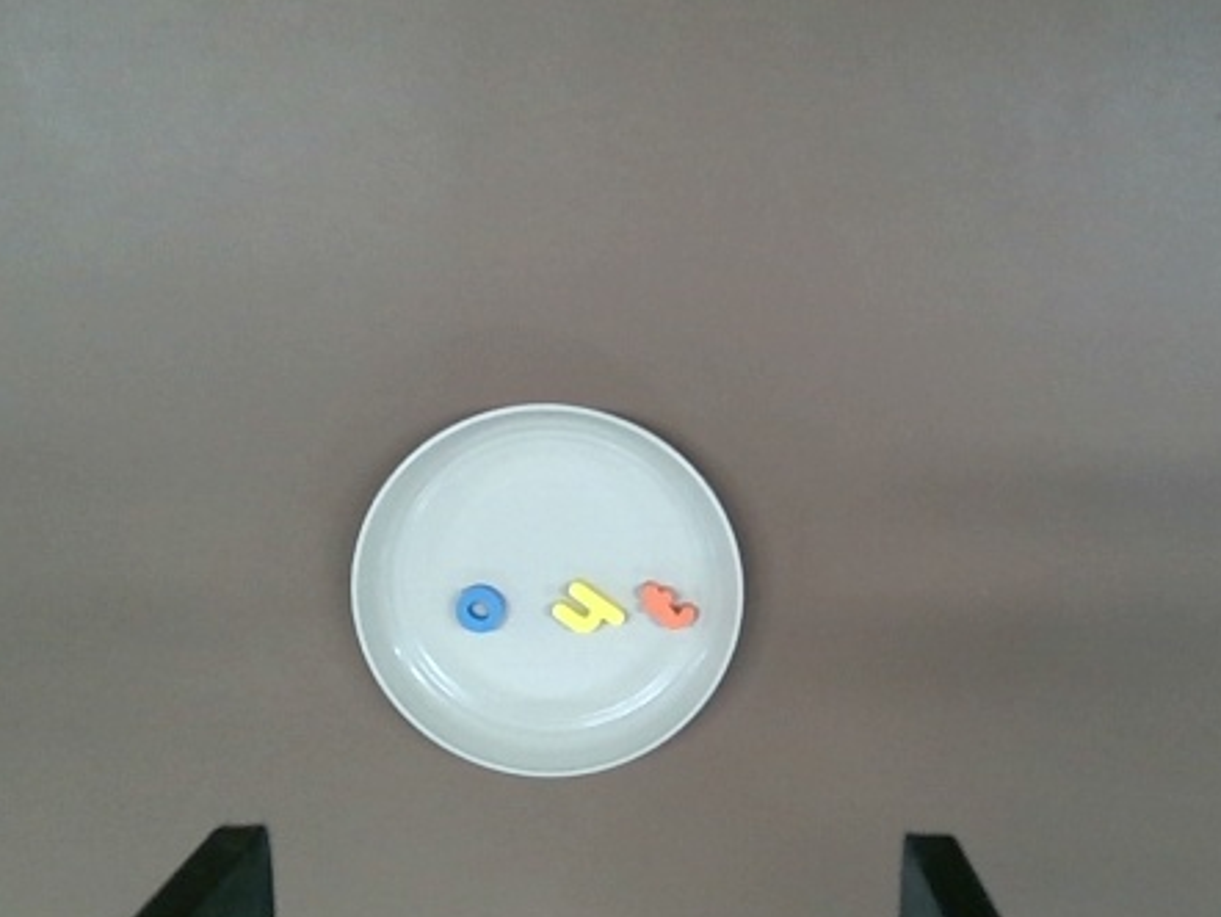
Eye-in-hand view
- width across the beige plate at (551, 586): 7.9 inches
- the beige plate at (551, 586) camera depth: 22.2 inches
